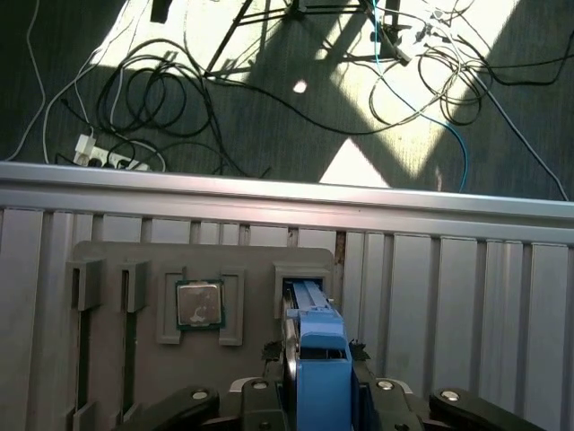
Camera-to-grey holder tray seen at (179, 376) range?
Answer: 27.8 centimeters.
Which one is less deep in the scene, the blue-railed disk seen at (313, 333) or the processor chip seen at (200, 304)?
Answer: The blue-railed disk.
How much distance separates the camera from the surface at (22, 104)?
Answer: 112.5 centimeters.
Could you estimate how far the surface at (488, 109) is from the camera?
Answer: 114.3 centimeters.
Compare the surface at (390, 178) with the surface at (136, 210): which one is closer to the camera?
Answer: The surface at (136, 210).
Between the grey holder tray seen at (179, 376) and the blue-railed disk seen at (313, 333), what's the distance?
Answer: 19.1 centimeters.
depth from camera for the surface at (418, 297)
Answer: 29.3 centimeters.
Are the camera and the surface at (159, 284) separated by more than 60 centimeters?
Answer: No.
